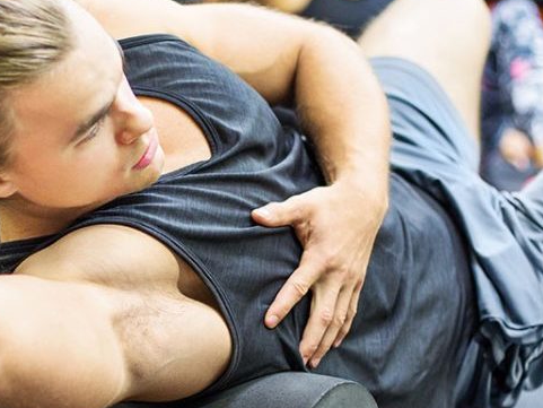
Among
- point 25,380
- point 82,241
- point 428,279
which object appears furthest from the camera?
point 428,279

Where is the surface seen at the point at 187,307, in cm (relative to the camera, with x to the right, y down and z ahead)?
(-8, 10, 144)

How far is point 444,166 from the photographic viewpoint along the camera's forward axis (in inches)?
75.7

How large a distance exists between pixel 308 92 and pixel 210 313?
0.40 m

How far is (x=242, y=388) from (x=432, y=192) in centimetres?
47

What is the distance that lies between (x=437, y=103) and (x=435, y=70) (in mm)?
100

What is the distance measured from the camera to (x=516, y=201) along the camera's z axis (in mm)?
1884

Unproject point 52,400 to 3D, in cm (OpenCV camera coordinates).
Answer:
(-19, 17, 122)

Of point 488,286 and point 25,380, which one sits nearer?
point 25,380

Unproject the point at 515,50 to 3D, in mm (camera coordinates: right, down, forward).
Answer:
(588, -371, 3559)

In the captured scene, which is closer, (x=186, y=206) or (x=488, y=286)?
(x=186, y=206)

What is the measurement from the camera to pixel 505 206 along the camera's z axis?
74.0 inches

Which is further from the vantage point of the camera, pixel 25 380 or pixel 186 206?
pixel 186 206

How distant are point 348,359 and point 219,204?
26cm

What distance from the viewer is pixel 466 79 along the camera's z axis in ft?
7.15

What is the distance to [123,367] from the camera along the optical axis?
1.32 metres

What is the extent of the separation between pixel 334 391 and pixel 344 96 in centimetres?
40

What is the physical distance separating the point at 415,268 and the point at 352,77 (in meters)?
0.24

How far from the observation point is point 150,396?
1445 mm

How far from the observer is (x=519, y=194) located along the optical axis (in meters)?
1.91

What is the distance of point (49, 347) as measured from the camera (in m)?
1.20

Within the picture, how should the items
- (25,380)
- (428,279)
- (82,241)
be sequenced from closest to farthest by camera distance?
(25,380) → (82,241) → (428,279)

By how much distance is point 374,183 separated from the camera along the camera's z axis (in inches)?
64.6
